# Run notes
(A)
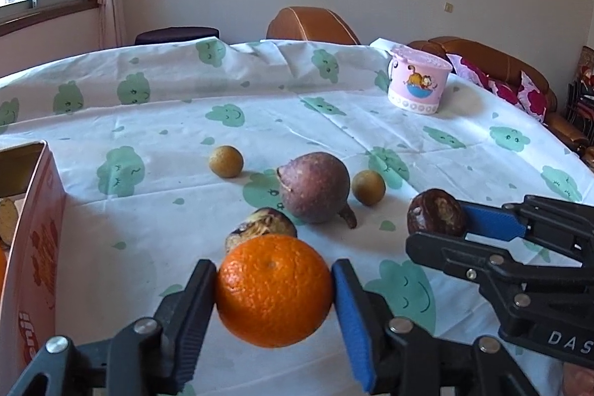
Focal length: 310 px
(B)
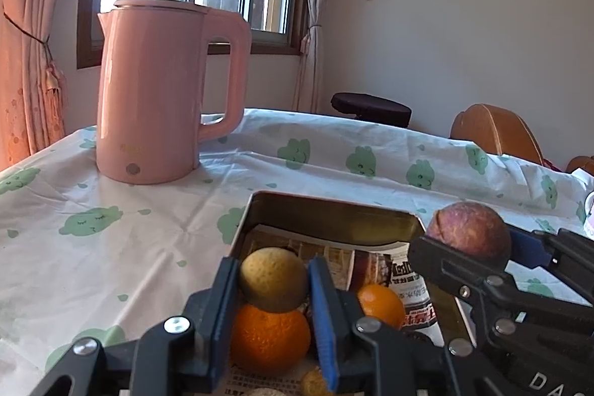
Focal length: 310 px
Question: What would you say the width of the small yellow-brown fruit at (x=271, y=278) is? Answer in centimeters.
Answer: 2.5 centimetres

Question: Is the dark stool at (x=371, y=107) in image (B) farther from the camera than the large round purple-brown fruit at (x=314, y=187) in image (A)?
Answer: yes

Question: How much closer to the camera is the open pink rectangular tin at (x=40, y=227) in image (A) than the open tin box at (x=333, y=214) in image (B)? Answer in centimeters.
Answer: 12.5 centimetres

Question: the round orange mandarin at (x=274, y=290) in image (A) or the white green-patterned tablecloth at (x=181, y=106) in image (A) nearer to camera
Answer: the round orange mandarin

